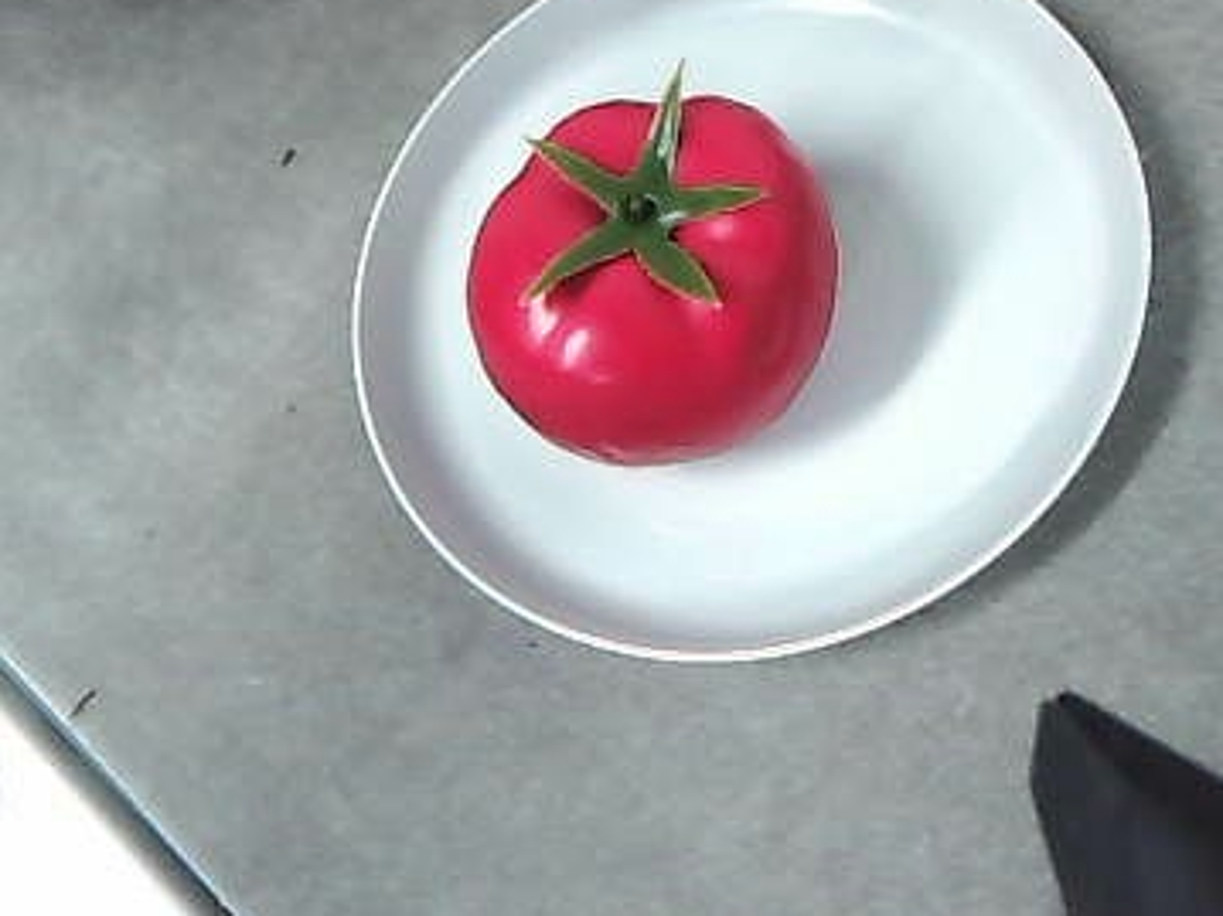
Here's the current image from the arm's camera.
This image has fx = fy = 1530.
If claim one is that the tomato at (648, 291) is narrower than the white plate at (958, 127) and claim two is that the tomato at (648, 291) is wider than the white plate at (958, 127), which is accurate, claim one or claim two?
claim one

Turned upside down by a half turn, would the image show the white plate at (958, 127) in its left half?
yes

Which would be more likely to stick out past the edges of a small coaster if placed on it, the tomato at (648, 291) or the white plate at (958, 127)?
the white plate

